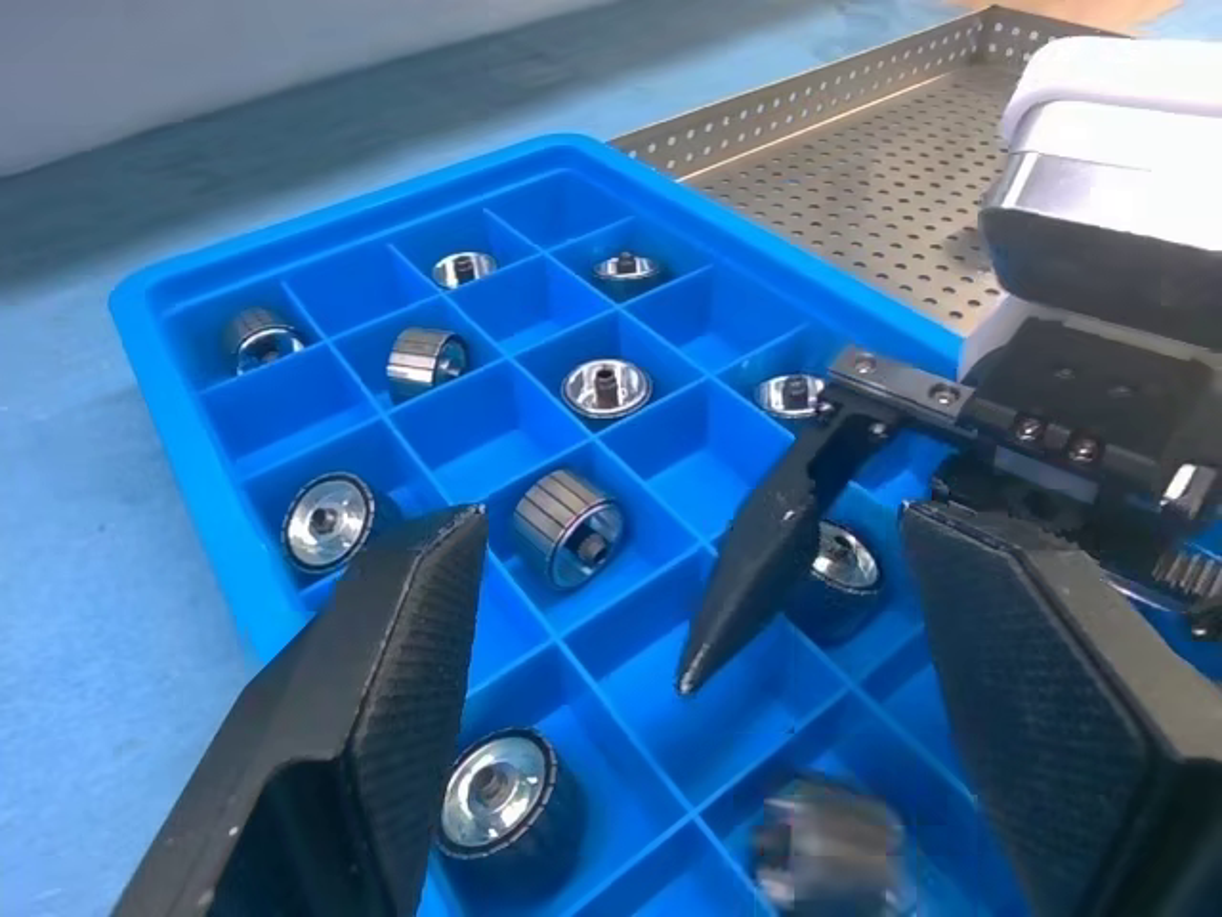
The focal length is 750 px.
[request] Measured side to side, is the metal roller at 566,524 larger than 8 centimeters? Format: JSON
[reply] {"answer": false}
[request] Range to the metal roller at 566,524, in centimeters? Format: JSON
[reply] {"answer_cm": 23.3}
